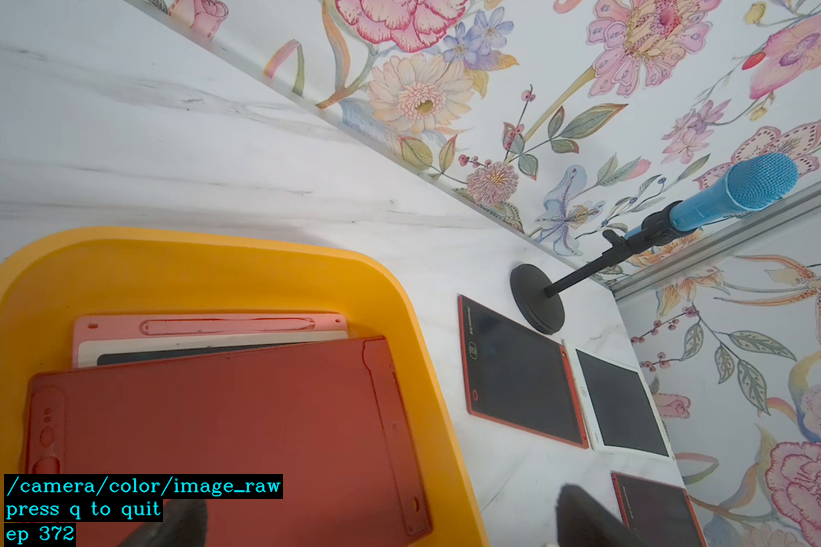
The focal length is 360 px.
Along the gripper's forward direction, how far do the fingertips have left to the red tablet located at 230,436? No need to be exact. roughly 10 centimeters
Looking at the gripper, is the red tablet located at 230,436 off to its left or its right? left
